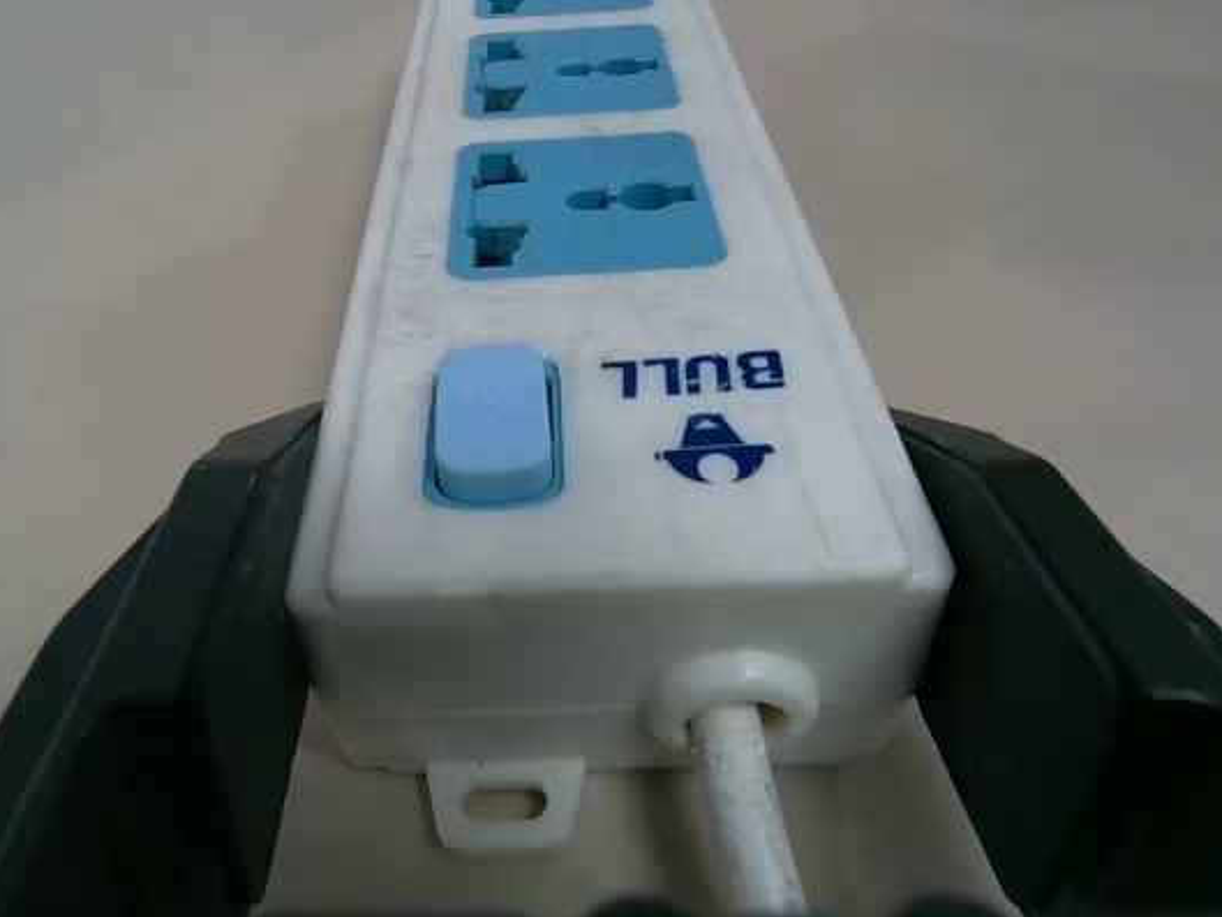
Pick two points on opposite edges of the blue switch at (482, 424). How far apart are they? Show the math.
True size ≈ 1.0 cm
Edges: (432, 427), (552, 422)
Size in the image = √((552 − 432)² + (427 − 422)²) = 120 px
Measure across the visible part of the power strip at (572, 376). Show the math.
True size ≈ 5.4 cm
Edges: (317, 456), (835, 294)
Size in the image = √((835 − 317)² + (456 − 294)²) = 543 px
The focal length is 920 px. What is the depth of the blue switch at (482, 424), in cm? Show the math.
Distance = focal length × true size / size in the image = 920 × 1.0 / 120 = 7.7 cm
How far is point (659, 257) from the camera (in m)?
0.10
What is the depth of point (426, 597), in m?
0.07
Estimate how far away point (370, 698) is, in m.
0.08
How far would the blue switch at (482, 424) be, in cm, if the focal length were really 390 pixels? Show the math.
Distance = focal length × true size / size in the image = 390 × 1.0 / 120 = 3.2 cm
